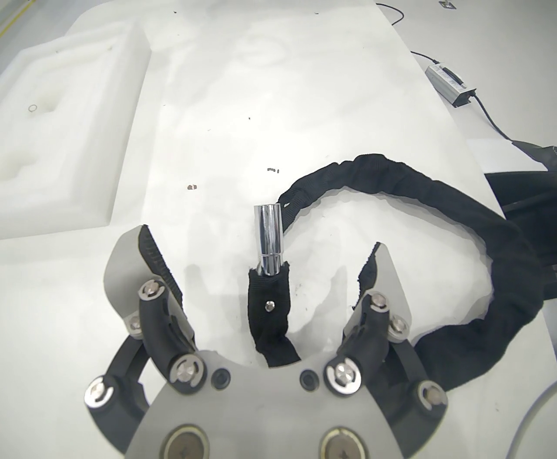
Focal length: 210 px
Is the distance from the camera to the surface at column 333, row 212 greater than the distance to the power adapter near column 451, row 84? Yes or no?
No.

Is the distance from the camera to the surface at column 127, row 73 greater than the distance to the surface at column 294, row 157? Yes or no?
Yes.

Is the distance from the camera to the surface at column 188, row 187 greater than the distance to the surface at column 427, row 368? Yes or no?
Yes.

